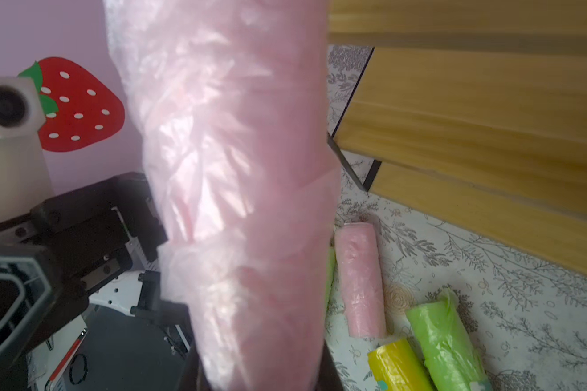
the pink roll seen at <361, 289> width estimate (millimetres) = 56
